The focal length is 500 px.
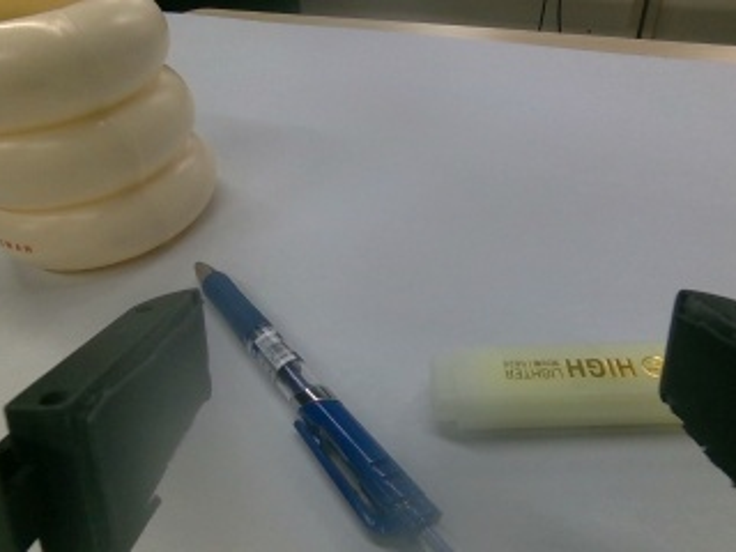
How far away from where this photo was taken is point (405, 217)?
0.226m

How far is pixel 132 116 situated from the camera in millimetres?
195

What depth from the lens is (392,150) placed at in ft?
0.904

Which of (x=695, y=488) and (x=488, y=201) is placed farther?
(x=488, y=201)

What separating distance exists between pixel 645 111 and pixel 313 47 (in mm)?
271

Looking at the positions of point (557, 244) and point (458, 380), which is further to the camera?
point (557, 244)

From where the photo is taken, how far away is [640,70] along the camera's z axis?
0.321m

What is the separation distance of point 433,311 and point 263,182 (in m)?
0.129

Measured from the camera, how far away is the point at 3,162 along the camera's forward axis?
0.182 metres

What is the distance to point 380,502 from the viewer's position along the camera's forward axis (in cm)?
12.3

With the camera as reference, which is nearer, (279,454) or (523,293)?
(279,454)

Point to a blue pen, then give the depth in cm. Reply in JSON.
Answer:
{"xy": [318, 410], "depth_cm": 14.3}

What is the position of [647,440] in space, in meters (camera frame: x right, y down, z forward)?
(0.077, 0.046, 0.135)

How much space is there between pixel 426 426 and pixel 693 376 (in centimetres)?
7.9

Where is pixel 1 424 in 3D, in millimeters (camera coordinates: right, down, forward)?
(-118, 48, 165)

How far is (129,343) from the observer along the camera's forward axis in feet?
0.222

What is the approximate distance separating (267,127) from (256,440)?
220 mm

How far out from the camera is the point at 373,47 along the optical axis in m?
0.409

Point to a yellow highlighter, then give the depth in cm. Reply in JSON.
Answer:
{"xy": [553, 387], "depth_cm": 13.6}
